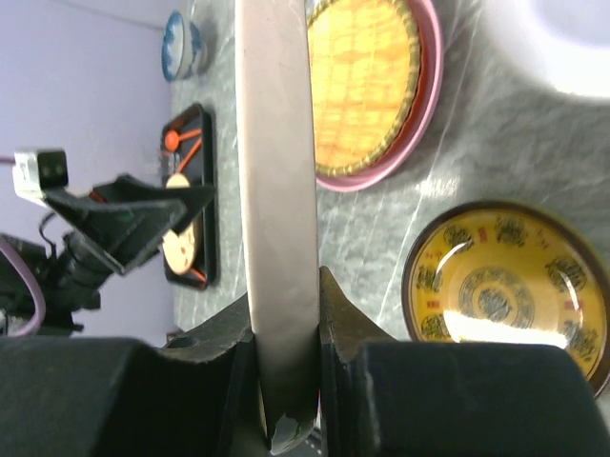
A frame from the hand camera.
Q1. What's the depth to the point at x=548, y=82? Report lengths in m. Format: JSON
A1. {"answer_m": 0.247}

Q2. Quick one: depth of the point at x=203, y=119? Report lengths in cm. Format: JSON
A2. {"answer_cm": 65.4}

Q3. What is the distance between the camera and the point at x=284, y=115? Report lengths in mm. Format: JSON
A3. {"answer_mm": 78}

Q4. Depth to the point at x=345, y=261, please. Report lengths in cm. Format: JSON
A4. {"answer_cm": 40.5}

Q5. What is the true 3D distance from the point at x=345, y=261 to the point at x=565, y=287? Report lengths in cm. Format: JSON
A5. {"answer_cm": 21.3}

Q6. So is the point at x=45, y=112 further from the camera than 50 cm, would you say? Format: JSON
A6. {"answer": true}

